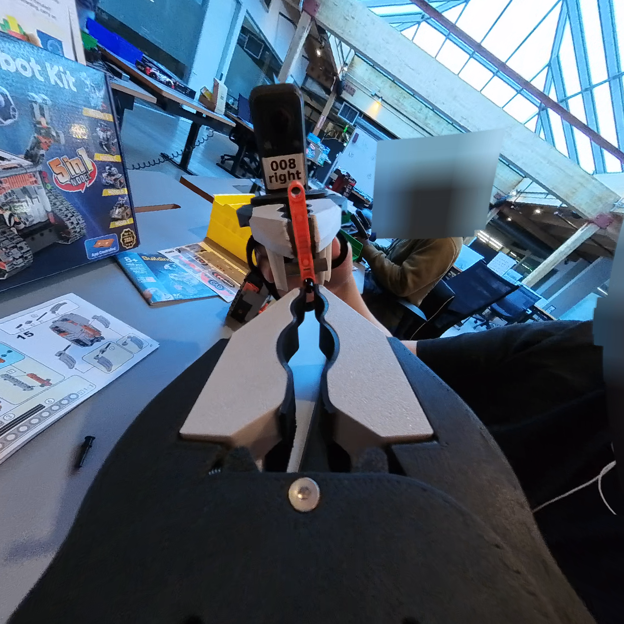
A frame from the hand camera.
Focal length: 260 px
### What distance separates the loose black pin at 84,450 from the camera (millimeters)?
221

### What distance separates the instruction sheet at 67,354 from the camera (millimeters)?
274

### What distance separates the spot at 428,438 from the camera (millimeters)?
64

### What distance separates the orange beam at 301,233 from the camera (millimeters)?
135

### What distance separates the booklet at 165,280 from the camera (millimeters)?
437

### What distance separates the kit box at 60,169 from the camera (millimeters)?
298

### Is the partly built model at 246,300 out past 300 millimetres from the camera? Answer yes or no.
Yes.

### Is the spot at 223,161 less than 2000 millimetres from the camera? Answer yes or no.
No.

